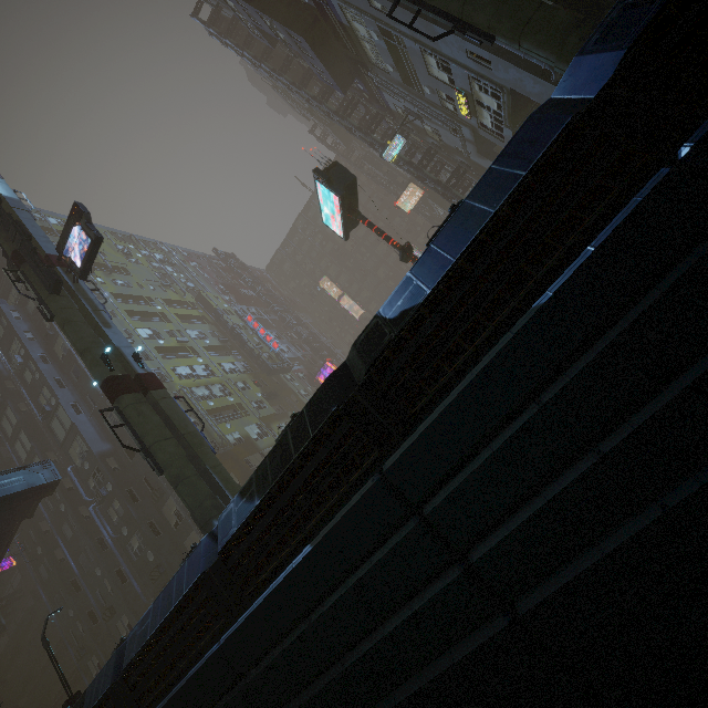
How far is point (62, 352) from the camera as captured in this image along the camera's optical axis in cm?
3069

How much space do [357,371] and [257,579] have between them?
5311mm

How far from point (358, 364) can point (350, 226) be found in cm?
1467

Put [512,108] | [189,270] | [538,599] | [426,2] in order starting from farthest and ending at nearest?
[189,270]
[512,108]
[426,2]
[538,599]

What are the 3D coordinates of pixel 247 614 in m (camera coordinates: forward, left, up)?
(7.58, 2.29, -5.58)

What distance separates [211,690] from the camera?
8.09 metres

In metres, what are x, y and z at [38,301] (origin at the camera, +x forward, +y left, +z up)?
(15.57, 13.89, 2.31)

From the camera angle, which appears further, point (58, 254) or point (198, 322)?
point (198, 322)

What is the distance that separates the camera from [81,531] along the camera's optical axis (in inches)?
1091

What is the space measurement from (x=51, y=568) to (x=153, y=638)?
1185 inches

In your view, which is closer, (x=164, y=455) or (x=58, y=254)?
(x=164, y=455)

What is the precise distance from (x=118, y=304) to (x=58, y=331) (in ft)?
26.6

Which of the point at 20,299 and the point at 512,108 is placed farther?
the point at 20,299

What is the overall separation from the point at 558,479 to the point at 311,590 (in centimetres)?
497

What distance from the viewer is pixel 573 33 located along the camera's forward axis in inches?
328

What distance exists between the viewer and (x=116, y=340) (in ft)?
53.3

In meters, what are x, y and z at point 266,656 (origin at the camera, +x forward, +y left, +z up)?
(7.64, 1.90, -6.53)

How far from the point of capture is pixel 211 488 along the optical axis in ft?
45.2

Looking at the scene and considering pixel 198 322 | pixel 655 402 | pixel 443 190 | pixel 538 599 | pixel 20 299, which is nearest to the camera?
pixel 655 402

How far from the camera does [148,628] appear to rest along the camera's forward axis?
10047 mm

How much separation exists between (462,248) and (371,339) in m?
2.35

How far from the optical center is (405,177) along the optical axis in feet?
167

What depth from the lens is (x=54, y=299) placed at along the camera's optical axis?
15859 millimetres
